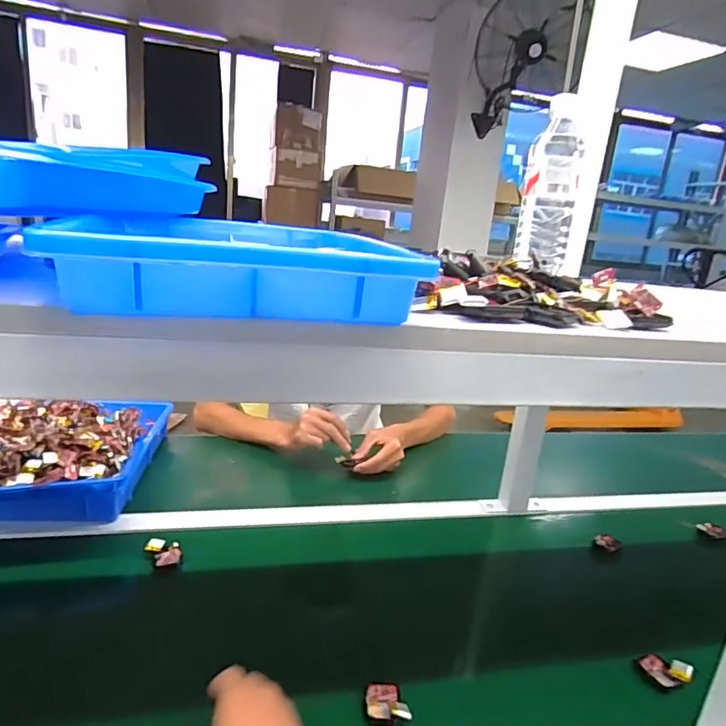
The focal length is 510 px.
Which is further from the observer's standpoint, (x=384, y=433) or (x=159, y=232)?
(x=384, y=433)

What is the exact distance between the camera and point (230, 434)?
3.477 ft

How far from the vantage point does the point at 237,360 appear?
0.324 metres

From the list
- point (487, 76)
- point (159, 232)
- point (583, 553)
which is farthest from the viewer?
point (487, 76)

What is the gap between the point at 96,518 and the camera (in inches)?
29.22

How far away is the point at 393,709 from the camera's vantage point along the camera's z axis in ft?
1.666

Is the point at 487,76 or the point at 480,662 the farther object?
the point at 487,76

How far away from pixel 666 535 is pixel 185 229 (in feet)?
3.112

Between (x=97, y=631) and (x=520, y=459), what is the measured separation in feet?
2.187

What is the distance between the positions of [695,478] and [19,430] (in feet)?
4.186

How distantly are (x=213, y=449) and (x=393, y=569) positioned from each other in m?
0.441

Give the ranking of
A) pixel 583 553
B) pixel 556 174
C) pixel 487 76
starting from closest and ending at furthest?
pixel 556 174
pixel 583 553
pixel 487 76

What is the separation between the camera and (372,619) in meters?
1.008

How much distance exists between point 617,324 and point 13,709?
78.3 centimetres

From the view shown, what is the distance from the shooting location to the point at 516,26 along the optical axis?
2102 mm

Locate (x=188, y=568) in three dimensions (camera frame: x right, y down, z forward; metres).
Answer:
(-0.235, 0.276, 0.692)

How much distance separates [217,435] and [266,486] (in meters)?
0.189

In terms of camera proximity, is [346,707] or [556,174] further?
[556,174]

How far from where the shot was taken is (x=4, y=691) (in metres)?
0.617

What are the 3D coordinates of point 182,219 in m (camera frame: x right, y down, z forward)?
(-0.173, -0.138, 0.493)

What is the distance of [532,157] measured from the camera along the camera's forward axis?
0.635 meters

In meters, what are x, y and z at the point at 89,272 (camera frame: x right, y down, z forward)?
(-0.138, -0.046, 0.260)

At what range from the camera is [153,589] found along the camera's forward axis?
2.214ft
